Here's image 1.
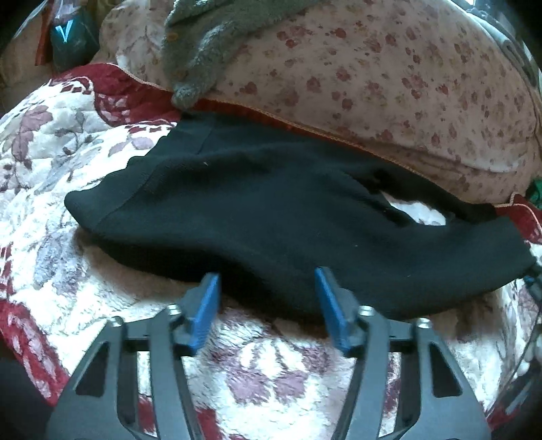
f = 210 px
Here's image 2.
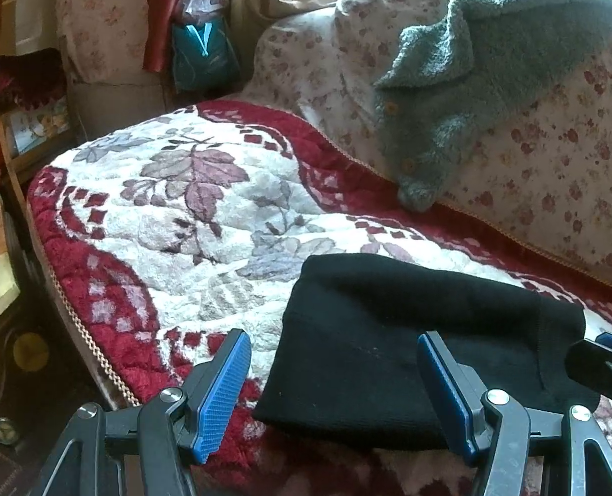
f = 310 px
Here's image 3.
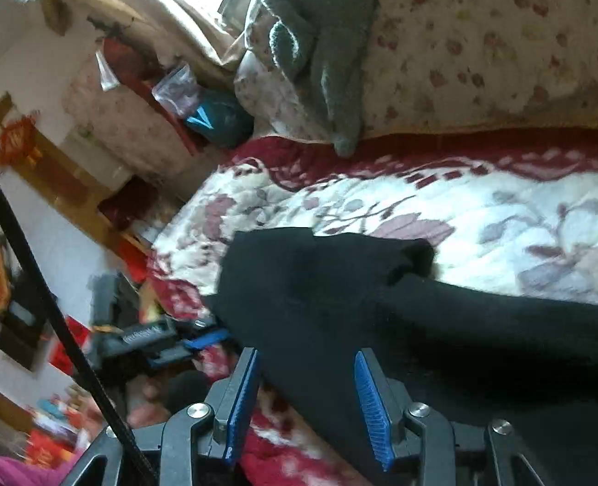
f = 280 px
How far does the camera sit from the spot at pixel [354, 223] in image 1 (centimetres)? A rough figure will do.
15 cm.

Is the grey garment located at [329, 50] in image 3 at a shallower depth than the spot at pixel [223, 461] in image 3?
No.

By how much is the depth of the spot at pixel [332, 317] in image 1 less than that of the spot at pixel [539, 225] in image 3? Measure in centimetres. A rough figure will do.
7 cm.

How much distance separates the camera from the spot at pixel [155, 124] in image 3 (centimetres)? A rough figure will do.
135 cm.

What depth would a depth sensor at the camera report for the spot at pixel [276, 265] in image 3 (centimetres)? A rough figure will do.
27 cm.

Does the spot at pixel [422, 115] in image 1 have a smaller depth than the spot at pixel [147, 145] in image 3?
Yes.

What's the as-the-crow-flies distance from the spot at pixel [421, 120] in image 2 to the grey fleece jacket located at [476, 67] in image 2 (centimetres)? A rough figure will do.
15 cm.

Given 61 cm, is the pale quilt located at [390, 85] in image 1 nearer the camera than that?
Yes.

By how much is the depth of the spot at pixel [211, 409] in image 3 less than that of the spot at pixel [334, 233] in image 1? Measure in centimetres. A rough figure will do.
7 cm.

